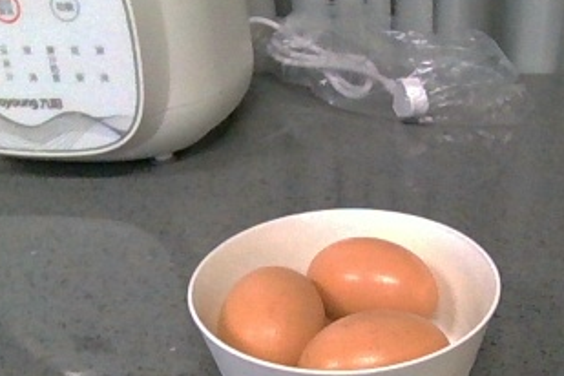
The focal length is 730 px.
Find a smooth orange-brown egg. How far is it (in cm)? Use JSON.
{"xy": [360, 274], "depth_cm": 29.8}
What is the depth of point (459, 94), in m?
0.569
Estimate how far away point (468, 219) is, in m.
0.430
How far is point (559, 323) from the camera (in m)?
0.332
